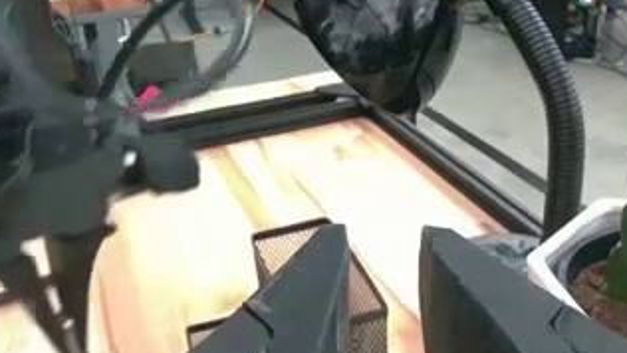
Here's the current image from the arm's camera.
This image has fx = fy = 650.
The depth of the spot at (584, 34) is 329 centimetres.
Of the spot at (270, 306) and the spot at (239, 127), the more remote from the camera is the spot at (239, 127).
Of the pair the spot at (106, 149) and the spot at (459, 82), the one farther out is the spot at (459, 82).
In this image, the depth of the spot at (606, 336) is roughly 7 centimetres.
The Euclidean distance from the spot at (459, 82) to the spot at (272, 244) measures 297 centimetres.
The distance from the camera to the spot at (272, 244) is 41 centimetres.
